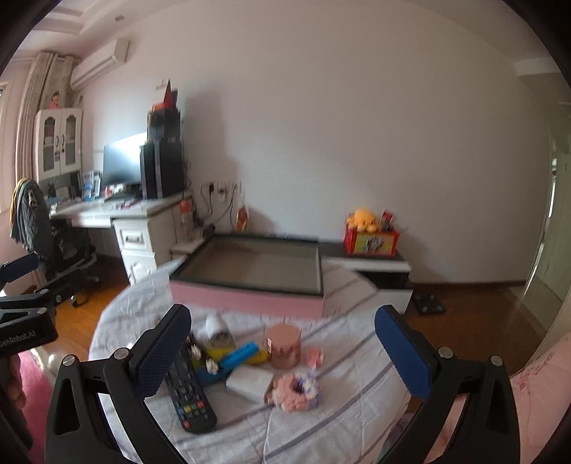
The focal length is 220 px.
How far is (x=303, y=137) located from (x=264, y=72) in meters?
0.549

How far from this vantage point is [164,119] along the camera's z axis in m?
1.048

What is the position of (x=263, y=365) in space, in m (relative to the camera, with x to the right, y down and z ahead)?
(-0.025, 0.164, 0.268)

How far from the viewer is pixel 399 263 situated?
1207 millimetres

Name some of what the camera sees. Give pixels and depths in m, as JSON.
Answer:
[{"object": "black remote control", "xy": [187, 393], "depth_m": 0.192}, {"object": "pink cup", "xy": [284, 346], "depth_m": 0.250}, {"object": "empty pink box", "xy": [246, 300], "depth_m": 0.358}, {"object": "striped bench", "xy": [357, 386], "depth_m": 0.228}, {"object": "blue stick", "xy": [232, 359], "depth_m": 0.243}]

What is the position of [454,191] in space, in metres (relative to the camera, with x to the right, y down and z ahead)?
(1.328, -0.411, 1.270)

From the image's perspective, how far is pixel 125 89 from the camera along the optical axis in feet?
3.894

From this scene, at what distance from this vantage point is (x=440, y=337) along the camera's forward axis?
1.089 meters

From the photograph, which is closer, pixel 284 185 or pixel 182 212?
pixel 182 212

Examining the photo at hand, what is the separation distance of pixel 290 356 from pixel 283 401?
0.066 m

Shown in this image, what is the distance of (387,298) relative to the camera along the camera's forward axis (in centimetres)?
120.6

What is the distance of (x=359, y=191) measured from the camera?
1.380 m

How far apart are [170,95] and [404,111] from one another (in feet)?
5.125

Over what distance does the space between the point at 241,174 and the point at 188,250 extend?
1.989ft

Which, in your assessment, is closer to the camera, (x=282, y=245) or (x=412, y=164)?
(x=282, y=245)

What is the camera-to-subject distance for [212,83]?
3.876ft

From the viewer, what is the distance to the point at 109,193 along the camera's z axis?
4.929 feet

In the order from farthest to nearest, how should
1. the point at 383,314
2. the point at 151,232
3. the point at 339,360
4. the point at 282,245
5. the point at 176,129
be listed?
the point at 176,129 > the point at 151,232 > the point at 282,245 > the point at 339,360 > the point at 383,314
